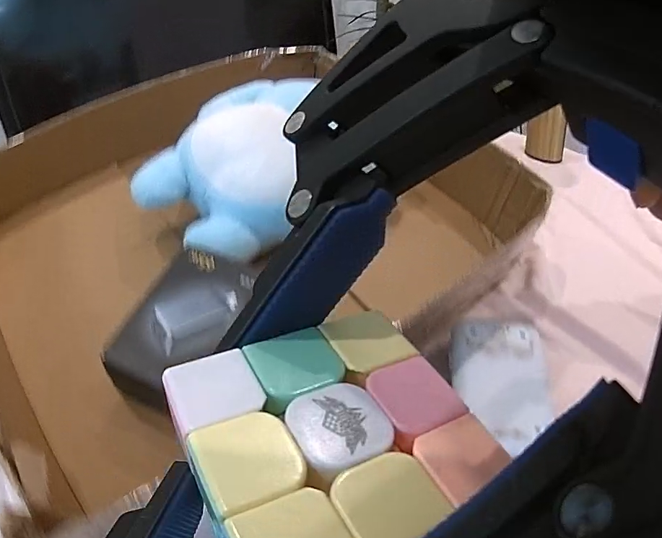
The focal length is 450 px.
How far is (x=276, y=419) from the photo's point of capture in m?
0.101

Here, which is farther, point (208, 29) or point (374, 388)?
point (208, 29)

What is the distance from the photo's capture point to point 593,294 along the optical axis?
363 mm

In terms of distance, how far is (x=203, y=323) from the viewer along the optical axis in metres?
0.248

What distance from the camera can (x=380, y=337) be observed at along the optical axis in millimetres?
125

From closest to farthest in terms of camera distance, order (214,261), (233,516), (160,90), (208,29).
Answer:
(233,516) → (214,261) → (160,90) → (208,29)

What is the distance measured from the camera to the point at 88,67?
3.061 ft

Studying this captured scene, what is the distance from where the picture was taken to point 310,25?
1308mm

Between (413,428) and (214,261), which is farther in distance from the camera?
(214,261)

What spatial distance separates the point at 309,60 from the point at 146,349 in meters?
0.428

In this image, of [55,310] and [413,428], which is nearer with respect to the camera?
[413,428]

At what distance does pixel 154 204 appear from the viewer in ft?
1.087

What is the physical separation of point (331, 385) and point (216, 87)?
1.459ft

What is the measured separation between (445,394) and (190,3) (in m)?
1.277

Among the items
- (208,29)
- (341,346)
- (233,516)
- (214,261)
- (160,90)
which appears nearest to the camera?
(233,516)

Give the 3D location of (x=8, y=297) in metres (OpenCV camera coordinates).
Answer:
(-0.266, 0.011, 0.297)

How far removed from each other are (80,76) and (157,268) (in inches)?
36.44

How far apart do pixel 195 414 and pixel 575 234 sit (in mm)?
468

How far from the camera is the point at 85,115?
37.4 cm

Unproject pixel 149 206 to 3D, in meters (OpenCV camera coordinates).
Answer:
(-0.143, -0.054, 0.333)

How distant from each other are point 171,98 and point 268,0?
98.4 cm

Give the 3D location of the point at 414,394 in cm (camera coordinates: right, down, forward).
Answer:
(2.2, 3.2, 11.1)

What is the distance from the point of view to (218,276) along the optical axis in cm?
27.3
